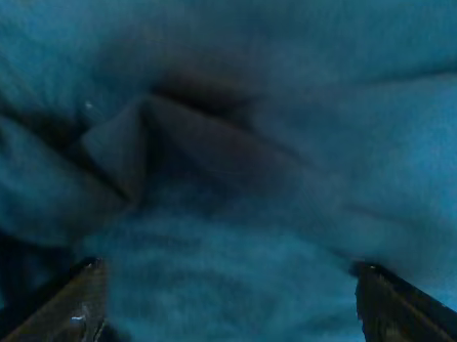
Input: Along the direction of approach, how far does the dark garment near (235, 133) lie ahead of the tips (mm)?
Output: 23
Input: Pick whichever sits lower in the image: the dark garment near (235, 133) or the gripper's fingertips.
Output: the gripper's fingertips
